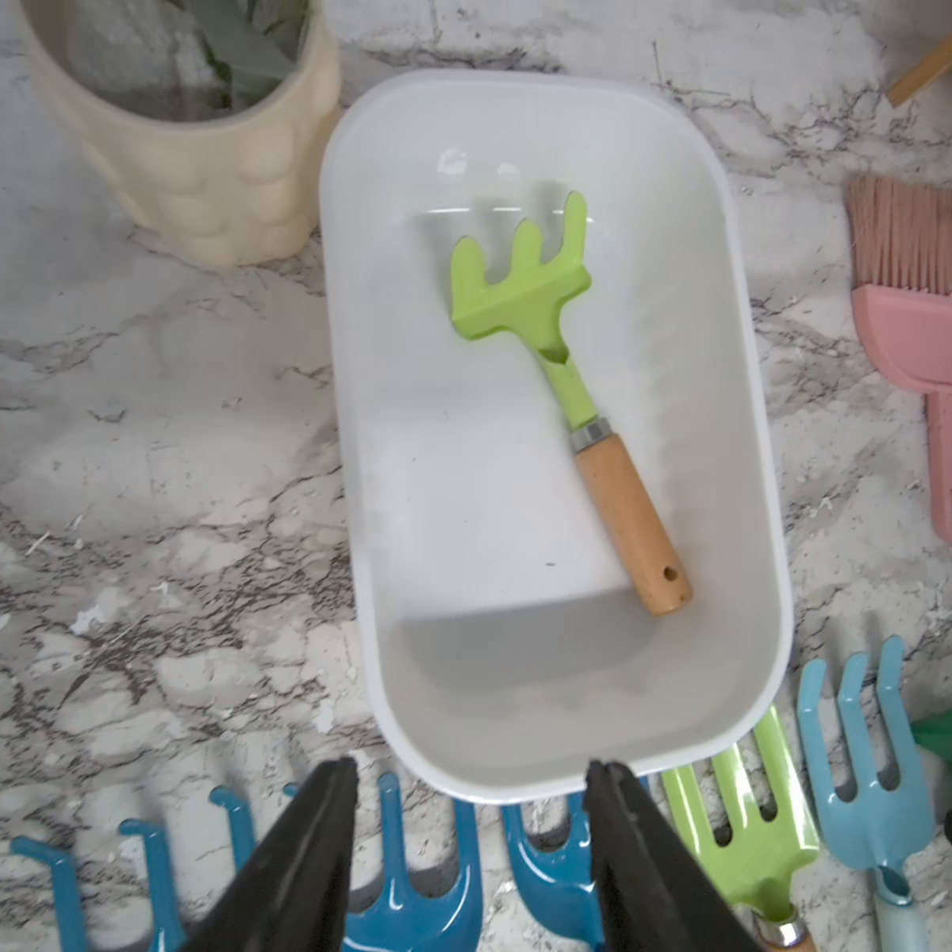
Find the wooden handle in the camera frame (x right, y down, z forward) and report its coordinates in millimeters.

74, 16, 239

